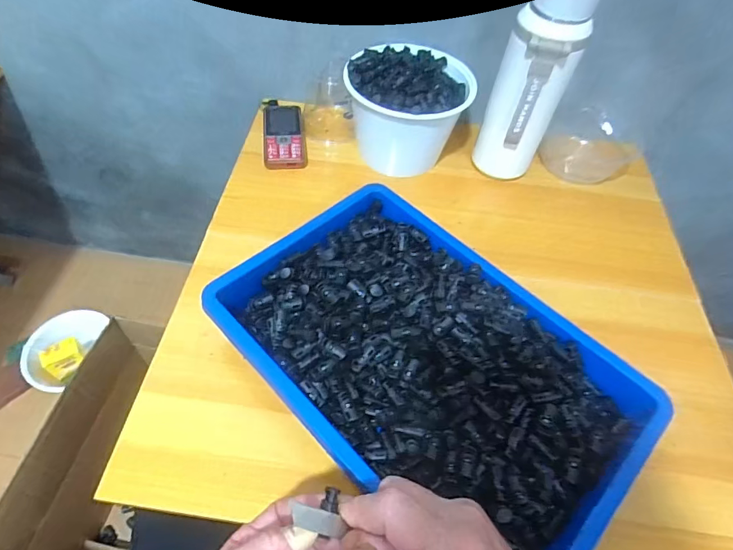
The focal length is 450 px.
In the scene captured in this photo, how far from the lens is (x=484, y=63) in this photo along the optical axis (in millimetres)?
641

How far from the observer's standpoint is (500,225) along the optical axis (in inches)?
25.43

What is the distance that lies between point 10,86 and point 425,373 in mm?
864

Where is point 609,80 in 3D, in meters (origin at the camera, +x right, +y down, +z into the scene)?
(0.345, -0.277, 0.652)

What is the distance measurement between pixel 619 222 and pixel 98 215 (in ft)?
3.544

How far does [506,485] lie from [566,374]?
0.117m

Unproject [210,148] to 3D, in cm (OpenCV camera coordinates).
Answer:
(-30.2, -24.3, 84.5)

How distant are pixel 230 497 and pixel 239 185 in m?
0.386

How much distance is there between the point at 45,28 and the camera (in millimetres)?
659

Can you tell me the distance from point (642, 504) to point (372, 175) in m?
0.487

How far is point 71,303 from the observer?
3.404ft

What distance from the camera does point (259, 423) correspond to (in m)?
0.405

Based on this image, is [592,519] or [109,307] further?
[109,307]

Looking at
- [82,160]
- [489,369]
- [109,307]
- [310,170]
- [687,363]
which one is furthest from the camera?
[109,307]

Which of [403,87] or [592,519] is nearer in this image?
[592,519]

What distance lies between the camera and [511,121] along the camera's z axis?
561 mm

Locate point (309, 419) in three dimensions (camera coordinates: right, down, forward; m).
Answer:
(-0.046, 0.116, 0.356)

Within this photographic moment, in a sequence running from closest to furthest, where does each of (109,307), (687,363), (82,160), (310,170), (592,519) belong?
1. (592,519)
2. (687,363)
3. (310,170)
4. (82,160)
5. (109,307)

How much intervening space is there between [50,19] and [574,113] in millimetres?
796

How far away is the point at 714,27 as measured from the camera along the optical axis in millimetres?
601

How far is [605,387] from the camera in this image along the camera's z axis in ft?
1.387

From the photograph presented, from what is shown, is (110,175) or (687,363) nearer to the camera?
(687,363)

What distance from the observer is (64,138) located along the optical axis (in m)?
0.849
